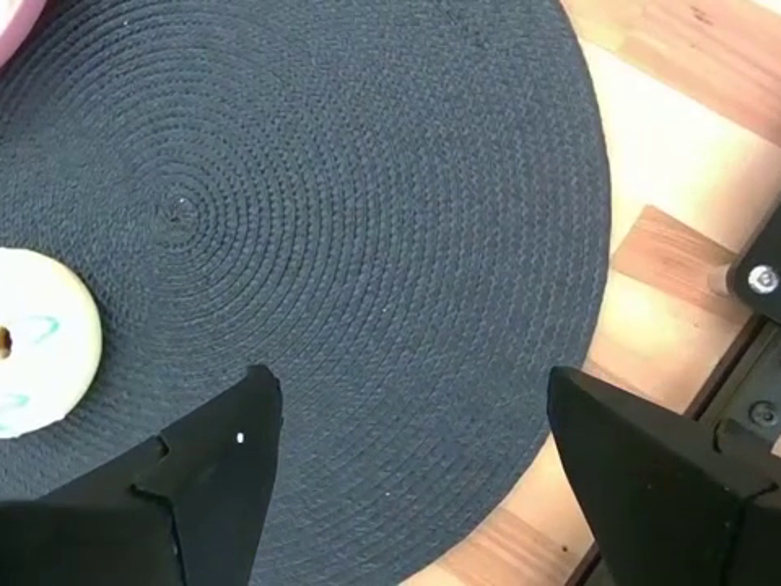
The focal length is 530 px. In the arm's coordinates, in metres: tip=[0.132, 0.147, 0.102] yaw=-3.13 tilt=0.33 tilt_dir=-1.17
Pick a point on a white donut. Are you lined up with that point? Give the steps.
White donut: at (4, 327)
Going straight down, the gripper lands at: (425, 326)
Error right in the image ~ -0.184 m
Error up in the image ~ -0.001 m
Image right, in the arm's axes = (cos(yaw), sin(yaw)) = (cos(-3.13), sin(-3.13)) = (-1.000, -0.012)
Image up, in the arm's axes = (-sin(yaw), cos(yaw)) = (0.012, -1.000)
Move = error right * image right + error up * image up = -0.184 * (-1.000, -0.012) + (-0.001) * (0.012, -1.000) = (0.184, 0.003) m
Target = tip + move = (0.132, 0.147) + (0.184, 0.003) = (0.316, 0.150) m
Distance to move = sqrt(0.184**2 + 0.003**2) = 0.184 m
Lined up (within 0.02 m)? 0.184 >= 0.02, so no
